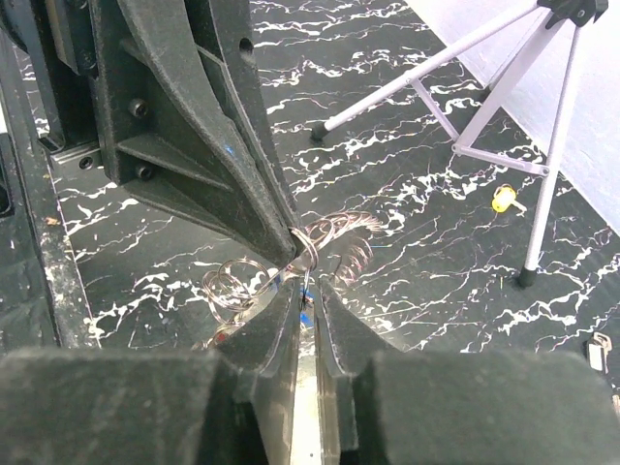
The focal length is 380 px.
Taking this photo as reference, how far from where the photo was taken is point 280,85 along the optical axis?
598mm

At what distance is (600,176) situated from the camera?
574 mm

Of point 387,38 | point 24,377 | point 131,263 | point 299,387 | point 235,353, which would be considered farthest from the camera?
point 387,38

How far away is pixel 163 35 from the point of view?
0.371 ft

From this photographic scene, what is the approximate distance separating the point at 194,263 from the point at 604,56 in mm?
616

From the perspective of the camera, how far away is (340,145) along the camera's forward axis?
1.836ft

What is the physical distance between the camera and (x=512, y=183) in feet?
1.920

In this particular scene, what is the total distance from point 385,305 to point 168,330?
0.246 meters

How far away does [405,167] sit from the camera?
22.12 inches

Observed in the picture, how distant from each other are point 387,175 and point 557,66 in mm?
321

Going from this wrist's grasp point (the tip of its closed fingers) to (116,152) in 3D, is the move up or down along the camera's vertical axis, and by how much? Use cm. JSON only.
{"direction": "up", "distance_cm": 5.2}

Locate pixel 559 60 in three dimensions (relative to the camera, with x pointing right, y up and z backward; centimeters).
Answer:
(37.9, 26.8, -57.2)

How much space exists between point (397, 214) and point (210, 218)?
1.295 ft

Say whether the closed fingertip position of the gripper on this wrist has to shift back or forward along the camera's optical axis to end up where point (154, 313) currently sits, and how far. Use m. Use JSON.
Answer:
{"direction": "forward", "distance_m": 0.256}

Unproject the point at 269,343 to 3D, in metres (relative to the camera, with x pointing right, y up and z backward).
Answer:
(-0.009, -0.024, -0.084)

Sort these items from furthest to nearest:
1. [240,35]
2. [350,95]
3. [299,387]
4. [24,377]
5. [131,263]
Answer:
[350,95], [131,263], [299,387], [240,35], [24,377]

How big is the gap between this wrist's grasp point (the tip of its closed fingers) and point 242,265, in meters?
0.307

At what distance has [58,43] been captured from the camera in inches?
4.78

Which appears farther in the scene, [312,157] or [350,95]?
[350,95]

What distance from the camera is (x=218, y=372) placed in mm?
40

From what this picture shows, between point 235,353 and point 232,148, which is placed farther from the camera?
point 232,148

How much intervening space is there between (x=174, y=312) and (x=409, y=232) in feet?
1.013

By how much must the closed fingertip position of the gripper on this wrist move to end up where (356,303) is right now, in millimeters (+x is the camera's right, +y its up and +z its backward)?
(56, -60, -299)

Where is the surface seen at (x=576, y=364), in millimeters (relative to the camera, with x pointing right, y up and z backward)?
(23, -11, -33)

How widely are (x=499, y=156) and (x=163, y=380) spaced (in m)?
0.519

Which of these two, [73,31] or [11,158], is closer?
[73,31]

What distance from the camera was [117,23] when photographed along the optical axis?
0.377ft
